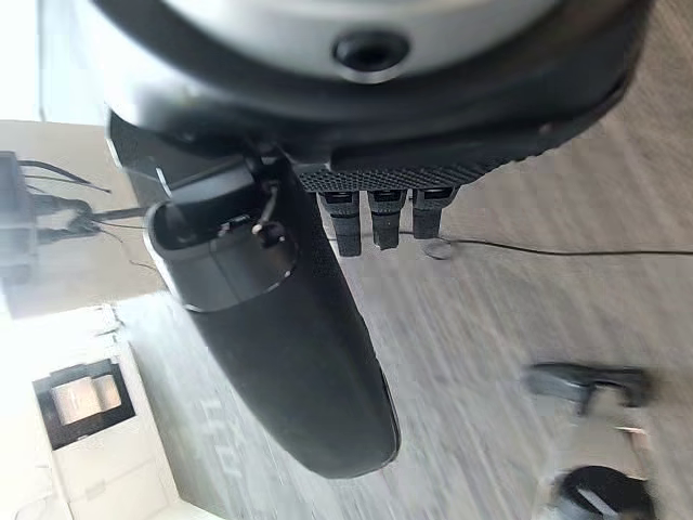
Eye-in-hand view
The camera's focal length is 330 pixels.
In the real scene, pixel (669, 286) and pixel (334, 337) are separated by 0.734 m, point to point.
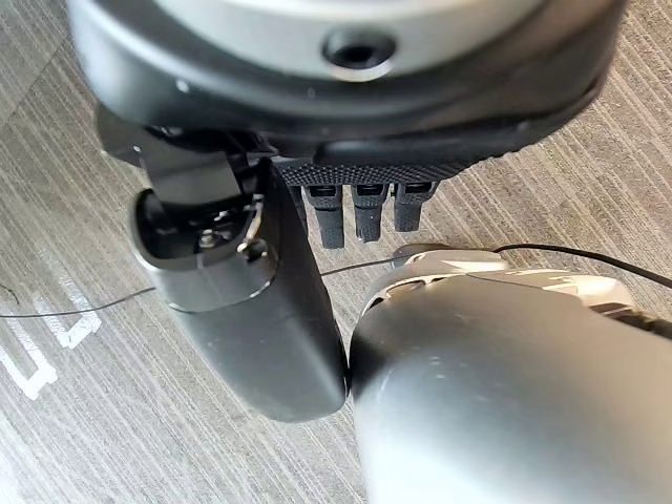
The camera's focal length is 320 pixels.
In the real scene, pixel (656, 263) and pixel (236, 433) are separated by 0.906 m, point to point.
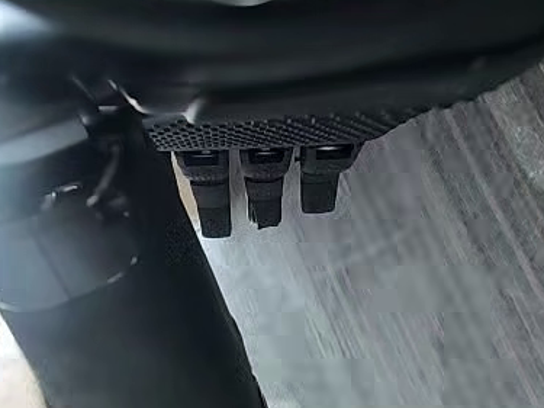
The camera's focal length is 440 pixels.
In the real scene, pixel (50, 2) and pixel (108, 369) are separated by 0.057 m, point to point.
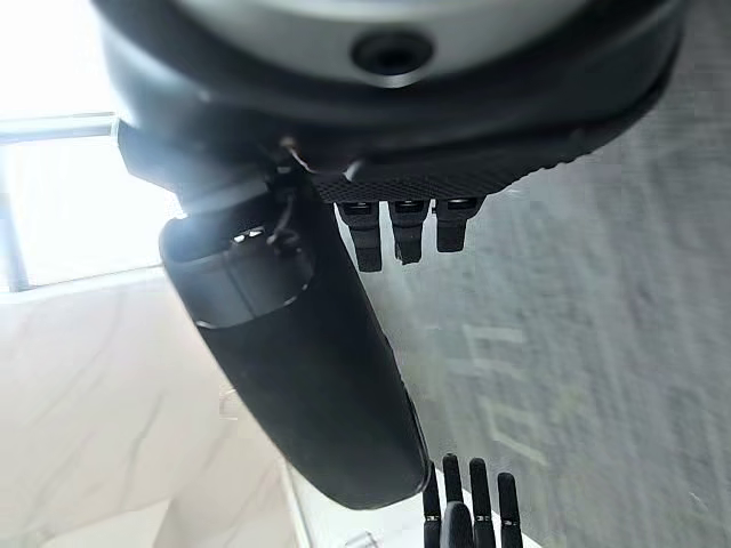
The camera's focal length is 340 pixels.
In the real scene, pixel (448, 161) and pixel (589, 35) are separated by 0.026 m, point to point.
